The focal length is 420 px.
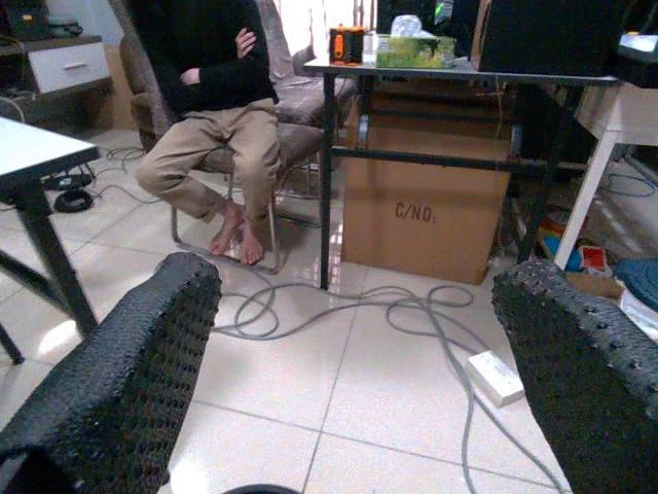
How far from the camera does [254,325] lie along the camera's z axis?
118.3 cm

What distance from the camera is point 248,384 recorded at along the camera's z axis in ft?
3.34

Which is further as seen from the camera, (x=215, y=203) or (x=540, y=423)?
(x=215, y=203)

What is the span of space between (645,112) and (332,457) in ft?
3.35

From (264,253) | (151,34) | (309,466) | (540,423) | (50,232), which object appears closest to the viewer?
(540,423)

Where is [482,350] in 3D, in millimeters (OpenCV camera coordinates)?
(419, 290, 1117)

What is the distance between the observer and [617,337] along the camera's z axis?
0.07 meters

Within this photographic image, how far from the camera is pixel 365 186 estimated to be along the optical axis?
1.30 metres

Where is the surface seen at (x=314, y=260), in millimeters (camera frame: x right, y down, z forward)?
(-48, 62, 1446)

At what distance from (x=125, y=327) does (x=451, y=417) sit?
3.336 feet

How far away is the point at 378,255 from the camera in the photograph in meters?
1.40

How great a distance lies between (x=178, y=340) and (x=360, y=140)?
1.08 metres

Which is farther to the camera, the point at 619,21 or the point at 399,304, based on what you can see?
the point at 399,304

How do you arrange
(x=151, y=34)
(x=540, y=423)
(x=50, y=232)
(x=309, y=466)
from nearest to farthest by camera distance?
(x=540, y=423)
(x=50, y=232)
(x=309, y=466)
(x=151, y=34)

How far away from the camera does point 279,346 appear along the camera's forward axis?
1.12 meters

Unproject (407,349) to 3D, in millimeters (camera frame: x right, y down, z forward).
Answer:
(215, 286, 1118)

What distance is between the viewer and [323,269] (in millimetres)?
1280

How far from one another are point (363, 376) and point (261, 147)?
0.68 metres

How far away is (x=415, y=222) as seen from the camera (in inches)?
51.37

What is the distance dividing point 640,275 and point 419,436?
2.024 ft

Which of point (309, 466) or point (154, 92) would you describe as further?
point (154, 92)

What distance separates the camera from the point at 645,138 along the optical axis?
0.94 metres

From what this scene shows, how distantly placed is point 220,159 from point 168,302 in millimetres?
1284
